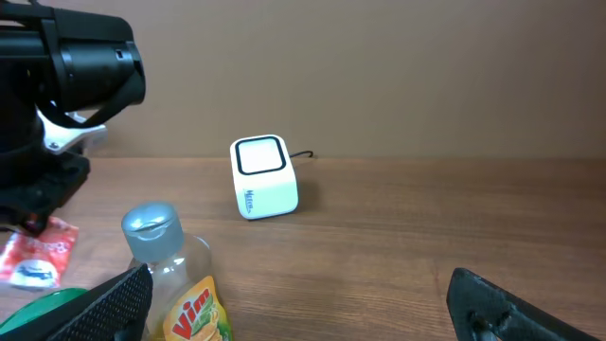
Q: Seen from my wrist camera, is the bottle above or below my line, and how far (inches)? A rough figure will do.
A: Target offset 4 inches down.
Q: Question for the scene: gripper goes 3.5 inches ahead in its facing direction — is the bottle still beyond it? Reply YES or NO.
A: NO.
Q: How far to the side of the end effector does the bottle lie (inches)? A rough figure will do.
A: Something like 3 inches to the left.
